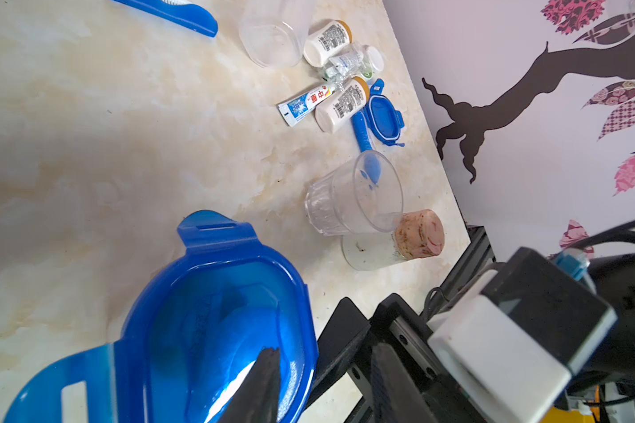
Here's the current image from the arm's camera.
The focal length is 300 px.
**Question:** how far forward along the gripper's axis is the blue clip lid at 216,333 relative to the finger tips
(in meters) A rough figure will do.
**Answer:** 0.02

**Question:** Give the lateral move that would center the gripper on the blue clip lid at 216,333. (in meters) A rough figure will do. Positive means right.
**Answer:** -0.04

